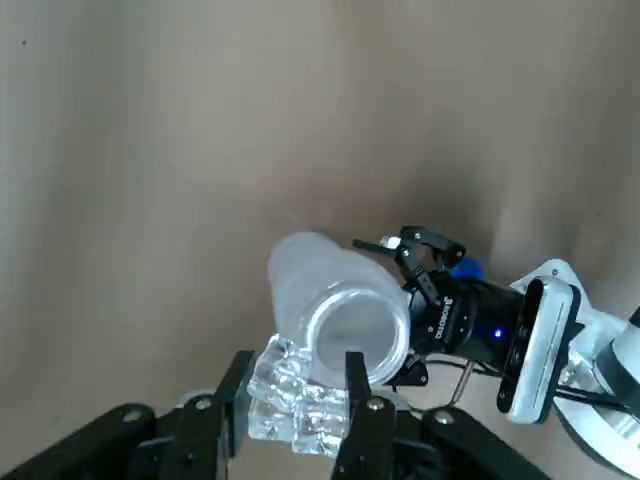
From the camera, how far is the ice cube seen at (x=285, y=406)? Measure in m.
It's about 0.150 meters away.

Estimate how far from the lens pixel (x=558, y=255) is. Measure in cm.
Pixel (x=558, y=255) sits about 49.7 centimeters away.

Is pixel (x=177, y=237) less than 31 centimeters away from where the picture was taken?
No

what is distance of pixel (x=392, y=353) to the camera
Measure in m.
Maybe 0.225 meters.

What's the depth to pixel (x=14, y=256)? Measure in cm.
The depth is 39.8 centimeters.

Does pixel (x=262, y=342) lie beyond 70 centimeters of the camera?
No

